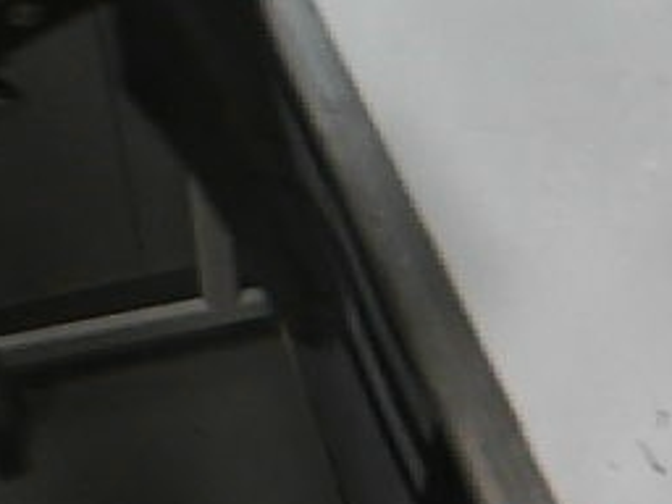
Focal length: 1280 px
### how far away is point (494, 479) from the camera in this shot
Report lengths in m. Round it. Return JSON.
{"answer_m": 0.32}

### i need the depth for point (423, 271)
Report lengths in m. Round it. Return JSON.
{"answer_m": 0.37}

### Is it the case that point (300, 216) is closer to the camera than point (366, 216)? Return JSON.
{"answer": true}

### Determine whether point (182, 502) is positioned farther from the camera than point (662, 313). Return JSON.
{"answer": true}

### Please report the distance between the lens and point (670, 182). Report lengths in m. Round it. Return JSON.
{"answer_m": 0.33}

